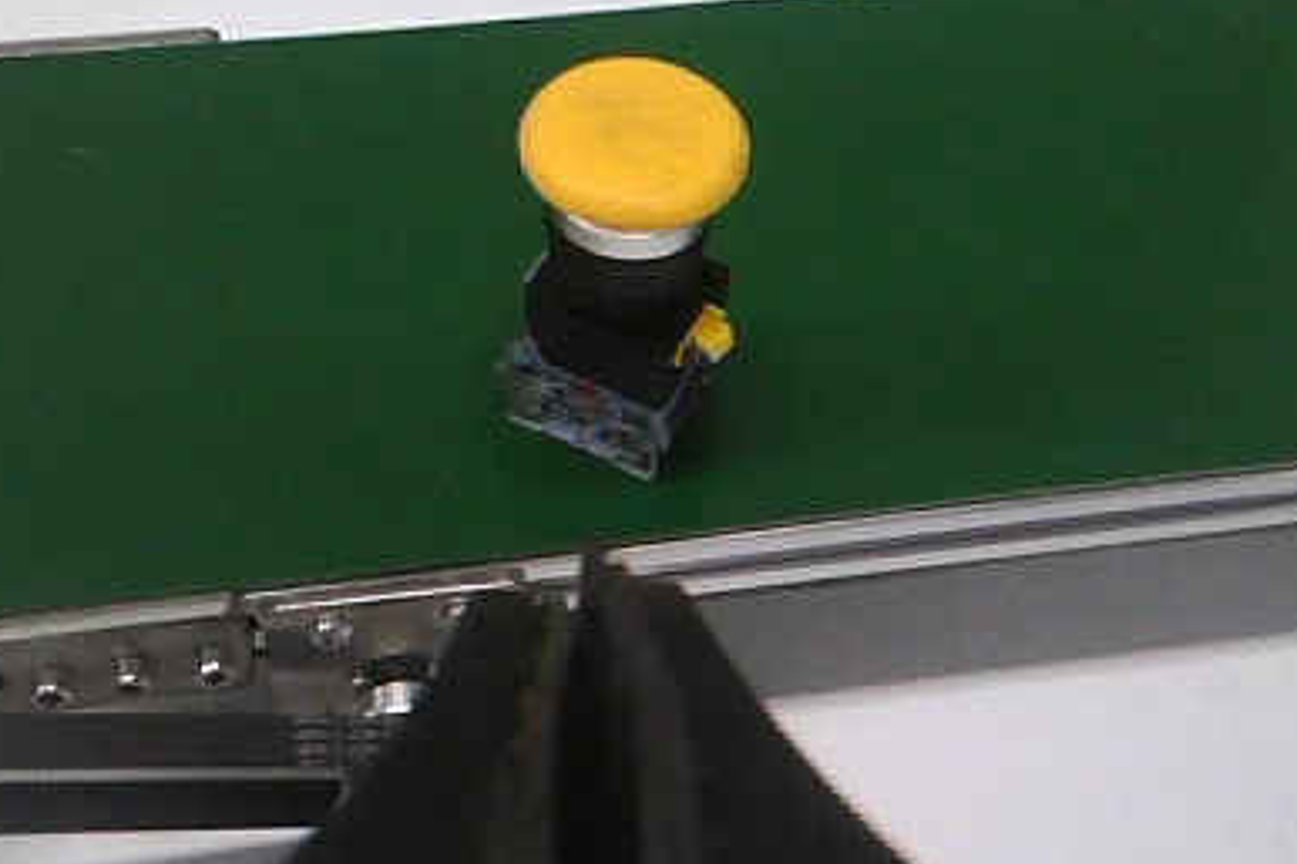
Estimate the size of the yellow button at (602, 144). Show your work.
True span: about 3.7 cm
Edge pixels: (522, 144), (747, 144)
Span in pixels = 747 - 522 = 225 px
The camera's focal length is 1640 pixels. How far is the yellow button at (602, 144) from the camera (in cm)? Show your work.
Depth = focal length * true span / span in pixels = 1640 * 3.7 / 225 = 27.0 cm
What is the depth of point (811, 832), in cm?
8.2
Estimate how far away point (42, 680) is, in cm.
29.5
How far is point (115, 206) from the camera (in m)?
0.358
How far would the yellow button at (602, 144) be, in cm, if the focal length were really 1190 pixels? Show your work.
Depth = focal length * true span / span in pixels = 1190 * 3.7 / 225 = 19.6 cm
